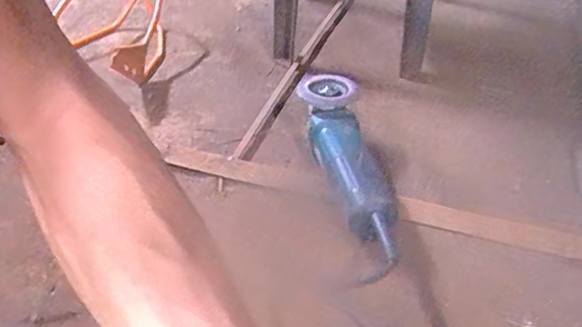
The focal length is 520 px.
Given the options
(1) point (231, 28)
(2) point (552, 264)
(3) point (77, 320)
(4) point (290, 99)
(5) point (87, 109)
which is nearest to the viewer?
(5) point (87, 109)

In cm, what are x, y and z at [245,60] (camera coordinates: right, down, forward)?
(-8.5, -19.4, 97.9)

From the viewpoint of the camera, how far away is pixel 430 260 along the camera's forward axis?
1.966 ft

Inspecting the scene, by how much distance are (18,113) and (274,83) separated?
68.0 centimetres

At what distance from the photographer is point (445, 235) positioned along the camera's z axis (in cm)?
62.7

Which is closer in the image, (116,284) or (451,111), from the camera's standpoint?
(116,284)

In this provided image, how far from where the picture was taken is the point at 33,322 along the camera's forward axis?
512 mm

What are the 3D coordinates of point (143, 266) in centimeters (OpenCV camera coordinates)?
(-6.7, 4.7, 23.8)

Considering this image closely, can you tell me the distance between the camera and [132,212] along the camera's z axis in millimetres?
245

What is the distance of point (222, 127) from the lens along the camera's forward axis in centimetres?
79.7

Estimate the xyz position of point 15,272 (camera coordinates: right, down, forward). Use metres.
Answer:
(-0.293, 0.116, 0.556)

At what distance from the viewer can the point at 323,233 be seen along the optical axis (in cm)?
65.3

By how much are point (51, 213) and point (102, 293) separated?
48mm

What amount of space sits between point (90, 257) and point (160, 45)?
2.707 ft

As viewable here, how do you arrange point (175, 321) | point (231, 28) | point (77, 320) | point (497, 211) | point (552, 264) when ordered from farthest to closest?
point (231, 28)
point (497, 211)
point (552, 264)
point (77, 320)
point (175, 321)

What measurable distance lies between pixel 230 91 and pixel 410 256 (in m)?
0.450

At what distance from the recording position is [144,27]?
3.646 feet

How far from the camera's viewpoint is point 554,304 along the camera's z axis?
0.546 m

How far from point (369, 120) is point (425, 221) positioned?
0.230 m

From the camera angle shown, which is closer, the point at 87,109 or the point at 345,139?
the point at 87,109

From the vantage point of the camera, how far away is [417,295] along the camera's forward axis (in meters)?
0.556

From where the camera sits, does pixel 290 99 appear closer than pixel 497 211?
No

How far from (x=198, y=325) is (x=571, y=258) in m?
0.523
